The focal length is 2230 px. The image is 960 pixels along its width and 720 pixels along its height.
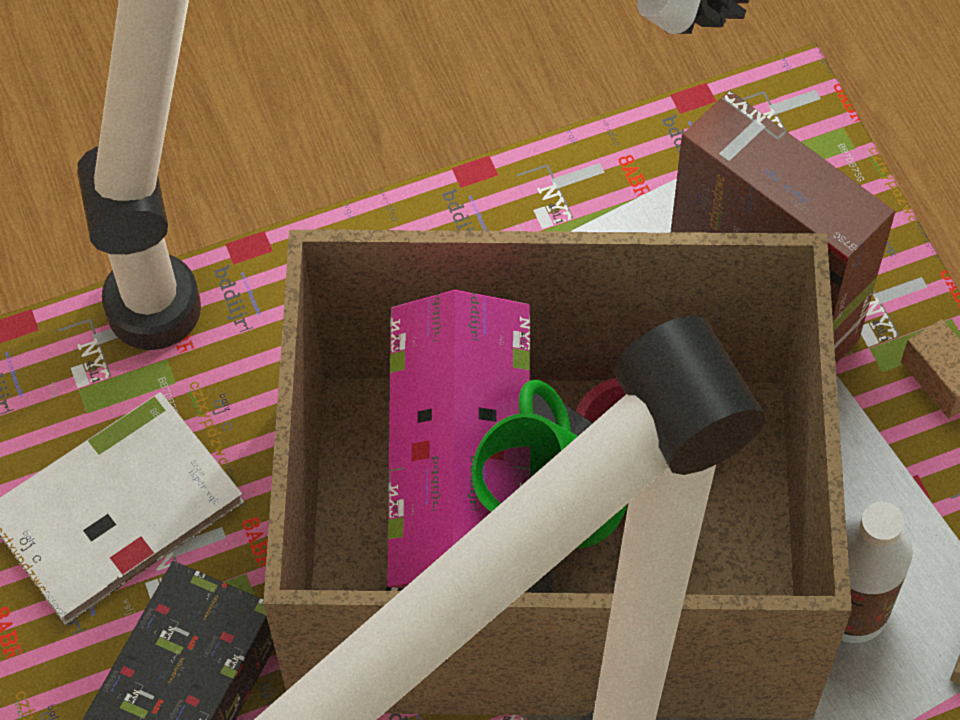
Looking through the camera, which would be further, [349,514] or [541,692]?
[349,514]

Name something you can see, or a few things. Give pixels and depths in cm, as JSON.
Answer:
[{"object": "book", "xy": [114, 507], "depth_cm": 177.8}]

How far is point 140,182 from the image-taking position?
5.496 ft

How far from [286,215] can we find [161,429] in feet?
2.92

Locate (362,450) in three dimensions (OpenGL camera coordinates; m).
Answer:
(-0.096, -0.074, -1.814)

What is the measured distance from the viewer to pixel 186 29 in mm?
2804

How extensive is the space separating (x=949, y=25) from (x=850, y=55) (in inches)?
5.32

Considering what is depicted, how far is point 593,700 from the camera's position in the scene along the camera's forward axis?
1.68m

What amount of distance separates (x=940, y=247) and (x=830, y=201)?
991mm

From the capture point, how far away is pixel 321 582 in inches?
69.25

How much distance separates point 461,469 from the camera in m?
1.55

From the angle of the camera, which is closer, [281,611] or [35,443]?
[281,611]

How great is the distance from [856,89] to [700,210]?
1.03 metres

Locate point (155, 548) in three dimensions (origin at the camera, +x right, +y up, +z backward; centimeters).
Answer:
(-25.7, -14.9, -176.1)

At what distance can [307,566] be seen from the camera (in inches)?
67.65

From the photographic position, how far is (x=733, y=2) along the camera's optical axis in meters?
1.69

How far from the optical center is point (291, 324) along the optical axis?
5.320 ft

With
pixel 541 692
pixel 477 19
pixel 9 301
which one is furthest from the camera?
pixel 477 19
